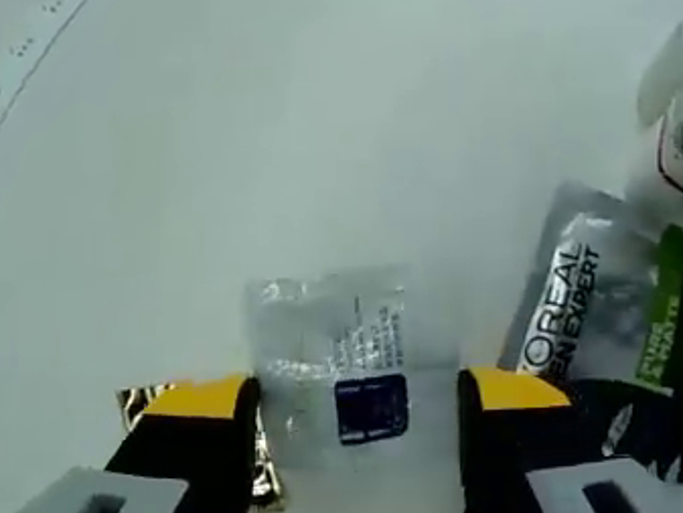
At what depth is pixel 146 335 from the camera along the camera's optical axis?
0.173 meters

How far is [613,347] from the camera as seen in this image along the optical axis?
15.3 cm

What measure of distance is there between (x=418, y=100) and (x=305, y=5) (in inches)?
3.35

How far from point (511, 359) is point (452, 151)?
0.092 meters

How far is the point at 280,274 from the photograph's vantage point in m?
0.175

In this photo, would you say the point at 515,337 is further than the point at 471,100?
No

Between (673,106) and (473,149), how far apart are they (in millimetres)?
93

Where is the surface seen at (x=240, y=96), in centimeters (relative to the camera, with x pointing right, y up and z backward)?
(-4.9, 7.6, -19.2)

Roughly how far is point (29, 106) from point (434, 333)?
0.263m

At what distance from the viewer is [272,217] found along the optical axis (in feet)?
0.589

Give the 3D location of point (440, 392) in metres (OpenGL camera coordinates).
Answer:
(0.039, -0.055, -0.161)

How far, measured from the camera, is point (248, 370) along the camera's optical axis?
0.168 metres

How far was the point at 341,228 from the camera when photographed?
17.6cm

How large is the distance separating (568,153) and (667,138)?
0.051 meters

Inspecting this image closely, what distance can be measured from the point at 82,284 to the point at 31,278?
3.7cm

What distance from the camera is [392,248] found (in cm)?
17.3

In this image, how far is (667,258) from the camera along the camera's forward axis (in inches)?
6.22

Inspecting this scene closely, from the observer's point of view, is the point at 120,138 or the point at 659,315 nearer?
the point at 659,315

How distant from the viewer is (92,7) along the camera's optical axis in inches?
8.55

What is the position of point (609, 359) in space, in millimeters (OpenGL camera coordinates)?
(111, -48, -152)
